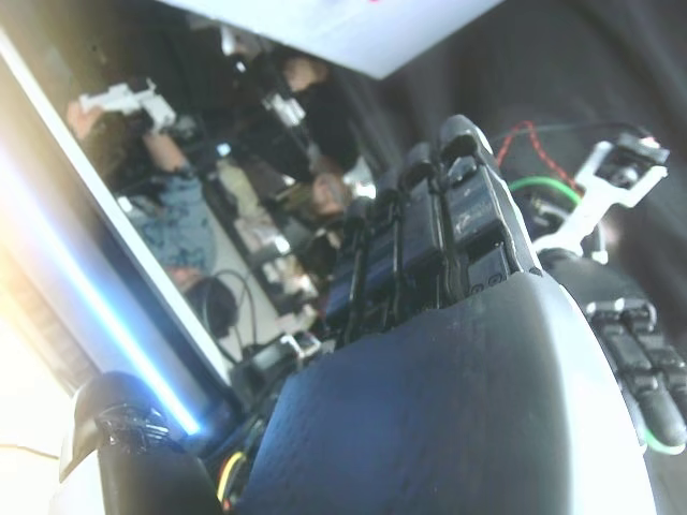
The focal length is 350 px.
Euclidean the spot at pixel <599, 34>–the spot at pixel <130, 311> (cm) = 89.8
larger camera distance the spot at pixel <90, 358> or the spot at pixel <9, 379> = spot at pixel <90, 358>
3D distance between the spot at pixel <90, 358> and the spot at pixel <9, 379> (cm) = 6.2
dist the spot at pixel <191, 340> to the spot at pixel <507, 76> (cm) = 75.5
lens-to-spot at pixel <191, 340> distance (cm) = 42.2
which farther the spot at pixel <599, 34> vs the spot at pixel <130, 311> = spot at pixel <599, 34>
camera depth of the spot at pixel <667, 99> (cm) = 66.9
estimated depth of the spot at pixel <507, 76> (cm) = 72.0
